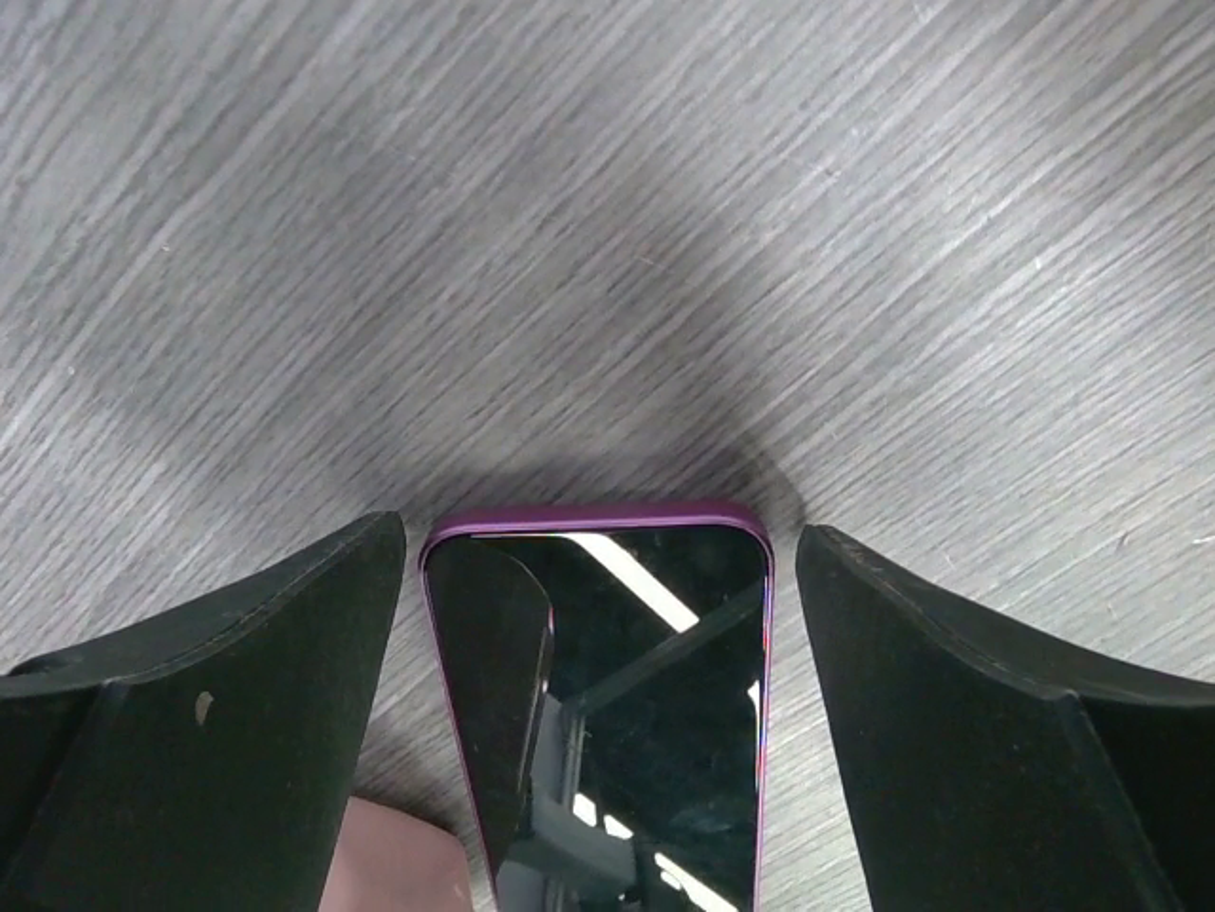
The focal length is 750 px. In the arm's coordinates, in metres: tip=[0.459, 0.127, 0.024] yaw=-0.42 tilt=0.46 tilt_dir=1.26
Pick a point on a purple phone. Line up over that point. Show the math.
Purple phone: at (600, 631)
Where the gripper would land: (596, 544)
Error right in the image ≈ 0.001 m
Error up in the image ≈ -0.020 m
Image right, in the arm's axes = (cos(yaw), sin(yaw)) = (cos(-0.42), sin(-0.42)) = (0.913, -0.408)
Image up, in the arm's axes = (-sin(yaw), cos(yaw)) = (0.408, 0.913)
Move = error right × image right + error up × image up = 0.001 × (0.913, -0.408) + (-0.020) × (0.408, 0.913) = (-0.007, -0.019) m
Goal = tip + move = (0.459, 0.127) + (-0.007, -0.019) = (0.452, 0.108) m
Distance to move = √((-0.007)² + (-0.019)²) = 0.02025 m
Lined up before moving (within 0.02 m)? 0.02025 ≥ 0.02, so no
